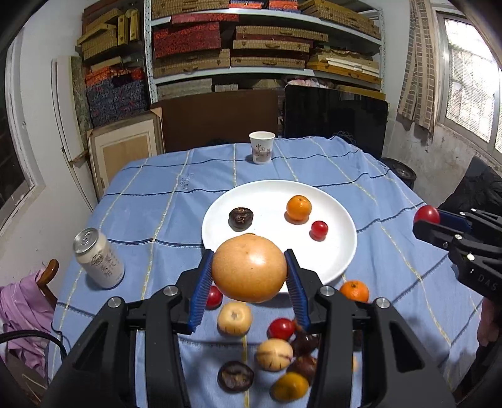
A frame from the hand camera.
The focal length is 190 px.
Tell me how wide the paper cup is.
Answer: 0.060m.
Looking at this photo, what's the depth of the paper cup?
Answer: 0.498m.
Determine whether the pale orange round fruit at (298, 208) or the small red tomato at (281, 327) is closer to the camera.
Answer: The small red tomato.
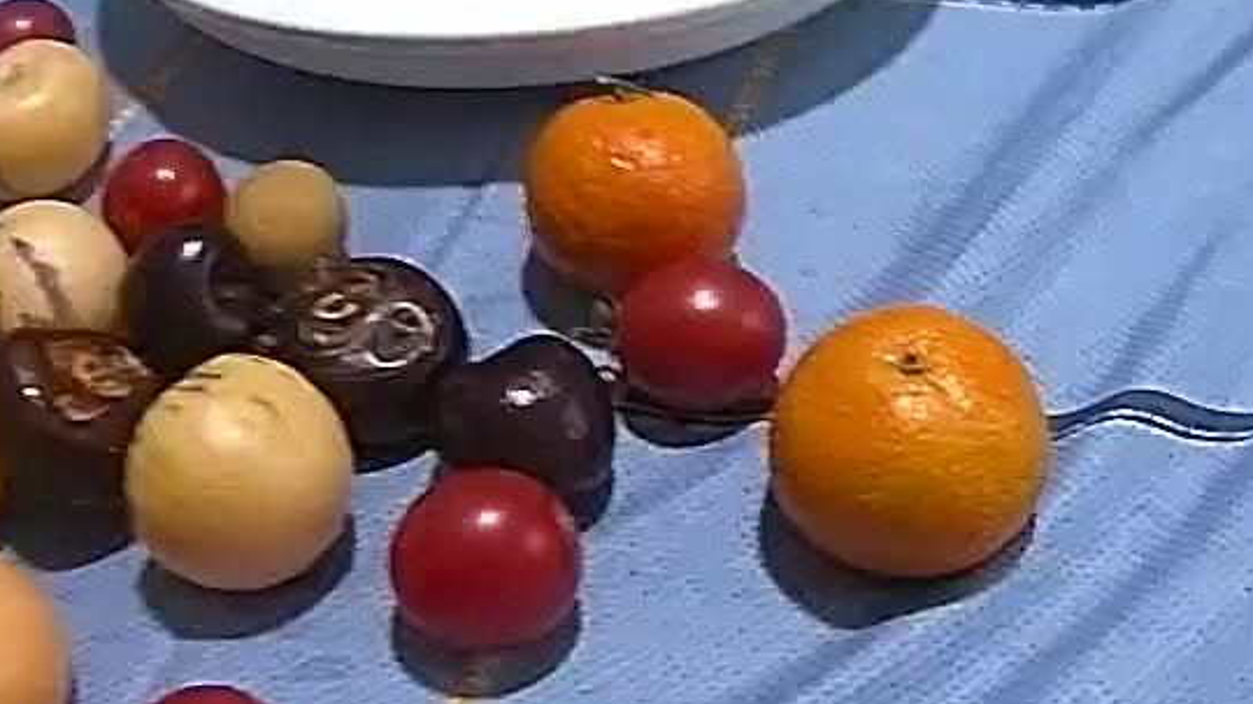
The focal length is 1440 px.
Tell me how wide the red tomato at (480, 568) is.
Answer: 0.031m.
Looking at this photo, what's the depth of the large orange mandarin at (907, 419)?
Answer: 0.229m.
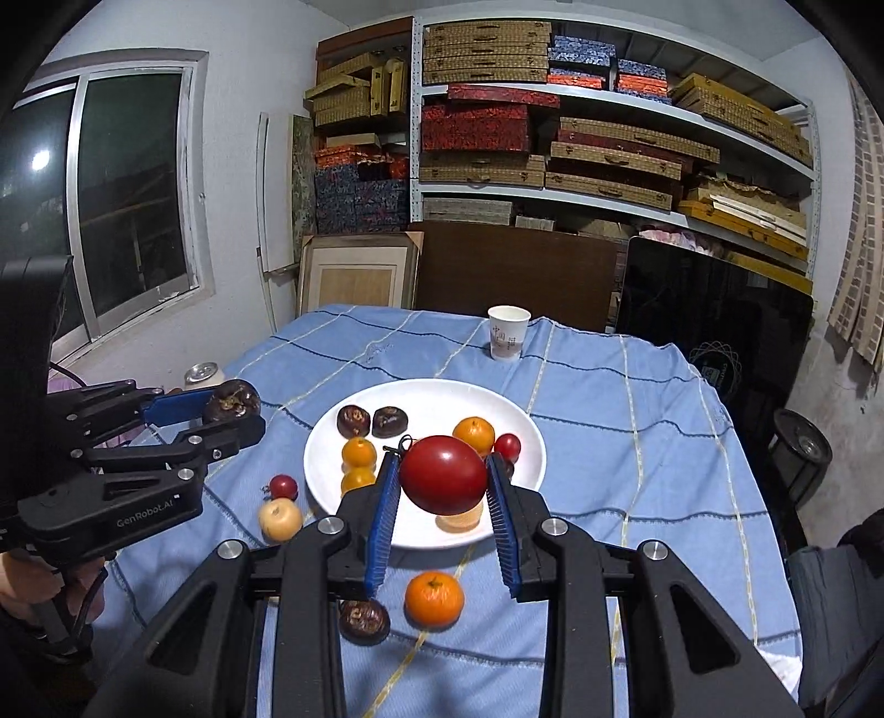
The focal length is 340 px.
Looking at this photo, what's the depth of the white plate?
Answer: 0.445m.
